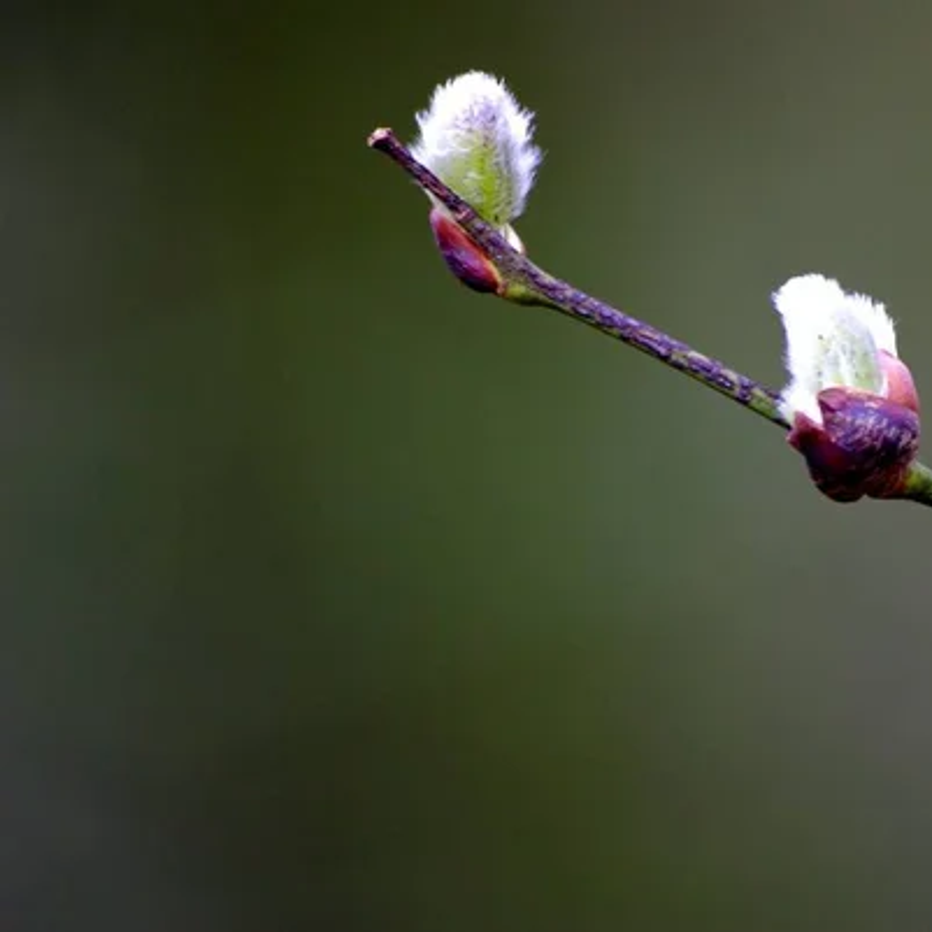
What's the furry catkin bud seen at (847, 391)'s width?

Approximately 0.7 cm.

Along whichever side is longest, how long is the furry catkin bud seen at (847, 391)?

Approximately 1.3 cm.

